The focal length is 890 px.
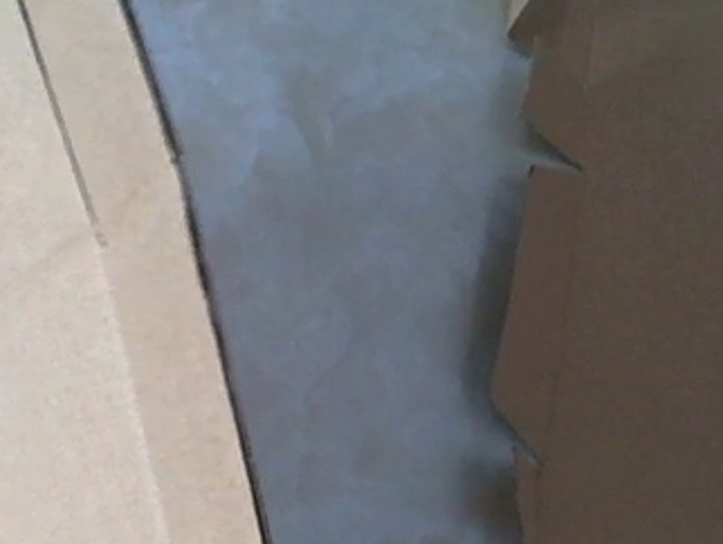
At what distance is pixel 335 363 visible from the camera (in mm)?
376

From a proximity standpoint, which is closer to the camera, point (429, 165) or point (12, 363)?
point (12, 363)

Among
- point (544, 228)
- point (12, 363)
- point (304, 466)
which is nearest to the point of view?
point (12, 363)

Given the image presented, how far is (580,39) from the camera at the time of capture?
1.576 ft

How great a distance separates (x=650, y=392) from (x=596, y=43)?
0.184 metres

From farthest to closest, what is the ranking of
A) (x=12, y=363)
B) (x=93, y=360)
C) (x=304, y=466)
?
1. (x=304, y=466)
2. (x=12, y=363)
3. (x=93, y=360)

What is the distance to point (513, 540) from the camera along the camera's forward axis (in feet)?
1.289

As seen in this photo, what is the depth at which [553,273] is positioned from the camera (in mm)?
428

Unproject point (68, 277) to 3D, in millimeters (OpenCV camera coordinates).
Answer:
(-50, 1, 147)

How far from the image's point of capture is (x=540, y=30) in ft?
1.507

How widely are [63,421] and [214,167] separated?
8.90 inches

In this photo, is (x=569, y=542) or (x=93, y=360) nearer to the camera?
(x=93, y=360)

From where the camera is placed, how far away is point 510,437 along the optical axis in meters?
0.406

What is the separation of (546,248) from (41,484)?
0.986 feet

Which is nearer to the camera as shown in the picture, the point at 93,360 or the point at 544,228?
the point at 93,360

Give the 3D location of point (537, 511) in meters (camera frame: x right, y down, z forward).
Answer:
(0.078, 0.107, 0.393)

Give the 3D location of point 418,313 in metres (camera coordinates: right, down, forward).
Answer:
(0.025, 0.019, 0.400)

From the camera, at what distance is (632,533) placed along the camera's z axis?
0.414 m

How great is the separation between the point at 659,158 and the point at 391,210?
16.4 cm

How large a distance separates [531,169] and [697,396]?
0.144m

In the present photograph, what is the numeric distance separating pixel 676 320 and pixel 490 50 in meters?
0.165

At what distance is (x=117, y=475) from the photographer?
14.3cm

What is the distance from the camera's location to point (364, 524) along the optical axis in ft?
1.192
